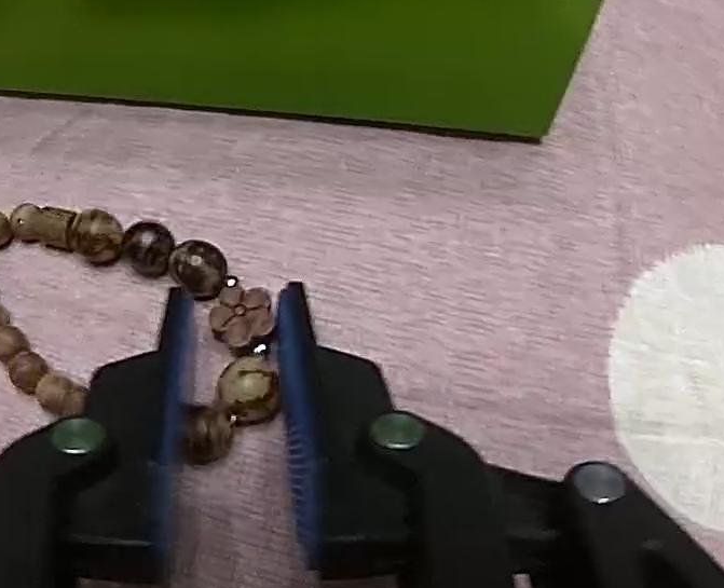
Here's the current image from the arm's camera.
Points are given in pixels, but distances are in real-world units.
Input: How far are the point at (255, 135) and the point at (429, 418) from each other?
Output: Approximately 76 mm.
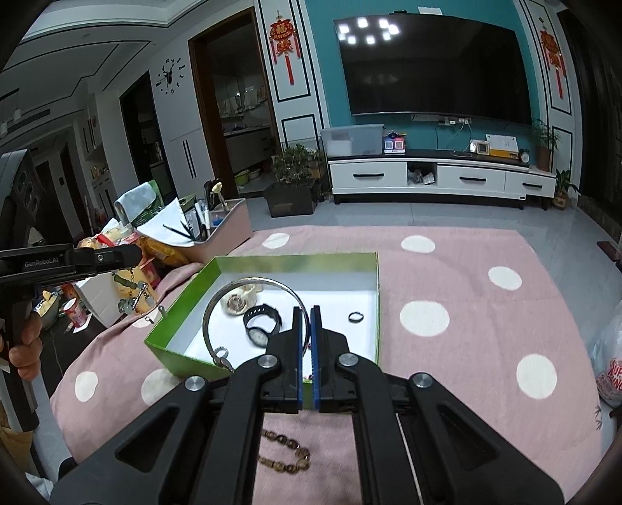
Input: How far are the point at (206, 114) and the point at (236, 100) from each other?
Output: Approximately 1733 mm.
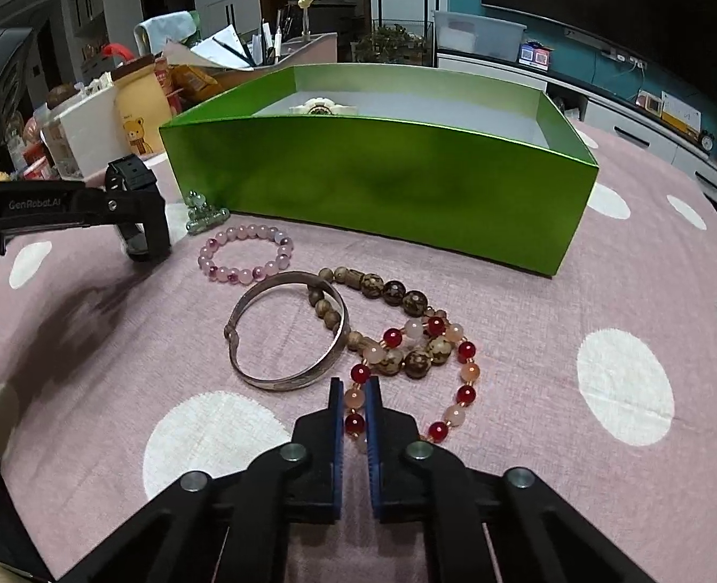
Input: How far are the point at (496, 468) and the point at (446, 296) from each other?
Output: Approximately 89 mm.
